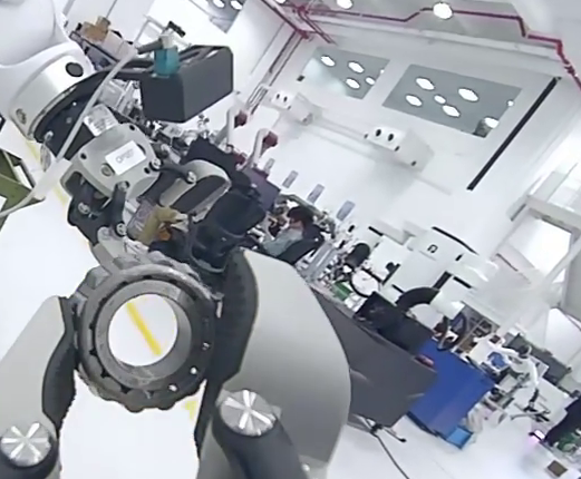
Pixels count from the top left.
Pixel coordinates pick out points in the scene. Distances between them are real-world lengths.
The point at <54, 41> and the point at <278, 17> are 26.1 feet apart.
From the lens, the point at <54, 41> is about 1.3 feet away.
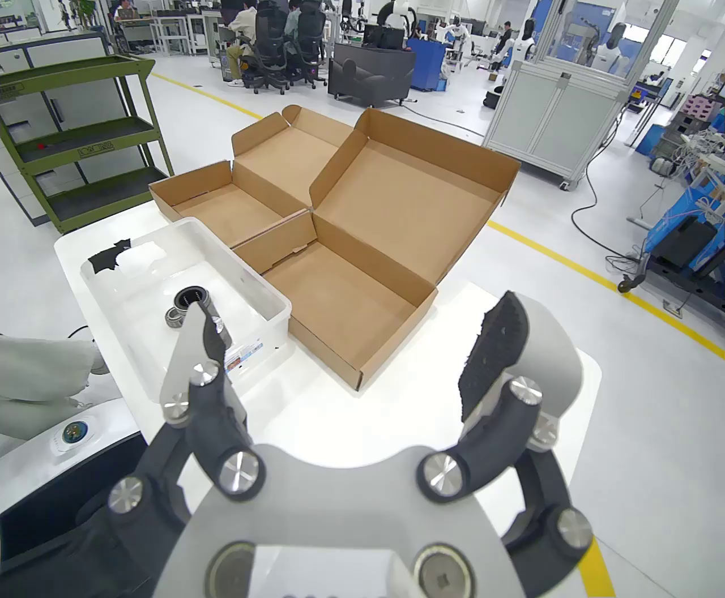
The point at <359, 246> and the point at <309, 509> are 1.6 feet apart.
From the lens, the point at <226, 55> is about 11.0 feet away.
